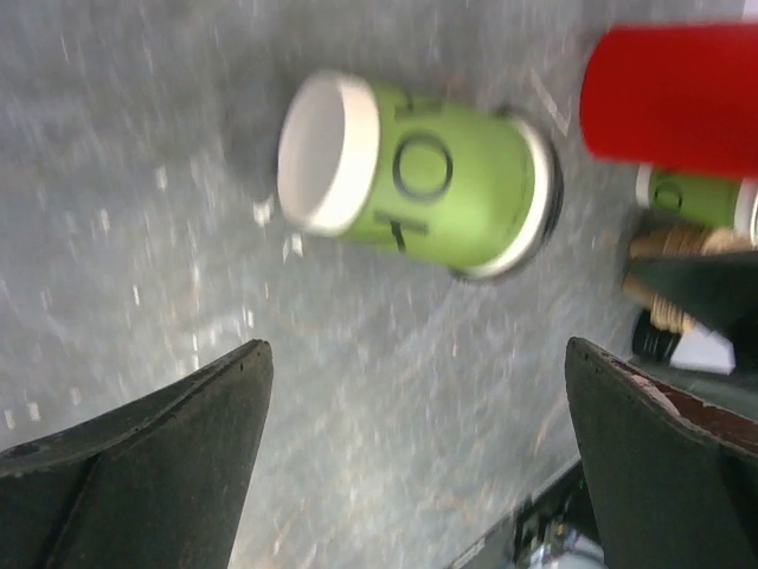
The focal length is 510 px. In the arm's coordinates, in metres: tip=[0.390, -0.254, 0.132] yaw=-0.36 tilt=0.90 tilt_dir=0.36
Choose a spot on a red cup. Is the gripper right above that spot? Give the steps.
Red cup: pixel (705, 94)
Spot straight below the gripper: (232, 263)
Offset right in the image ≈ 0.286 m
Offset up in the image ≈ 0.075 m
Image right, in the arm's axes = (cos(yaw), sin(yaw)) = (cos(-0.36), sin(-0.36)) = (0.936, -0.352)
Image up, in the arm's axes = (-sin(yaw), cos(yaw)) = (0.352, 0.936)
Move = offset right × image right + offset up × image up = 0.286 × (0.936, -0.352) + 0.075 × (0.352, 0.936) = (0.294, -0.030) m
Goal = tip + move = (0.390, -0.254) + (0.294, -0.030) = (0.684, -0.284) m
Distance to move = √(0.294² + (-0.030)²) = 0.296 m
Lined up (within 0.02 m)? 0.296 ≥ 0.02, so no
